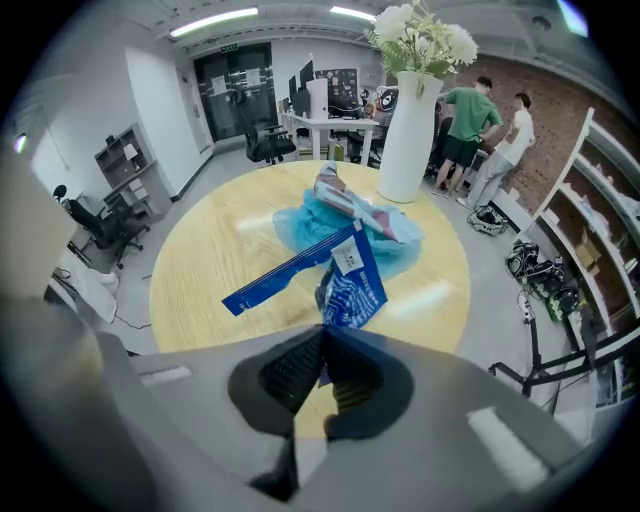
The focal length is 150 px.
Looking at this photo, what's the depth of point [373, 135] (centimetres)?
171.1cm

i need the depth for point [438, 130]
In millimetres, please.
1387mm

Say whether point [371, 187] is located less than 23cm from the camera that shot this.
no

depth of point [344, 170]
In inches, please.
15.8in

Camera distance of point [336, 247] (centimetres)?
12.0cm

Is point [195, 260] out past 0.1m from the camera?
yes

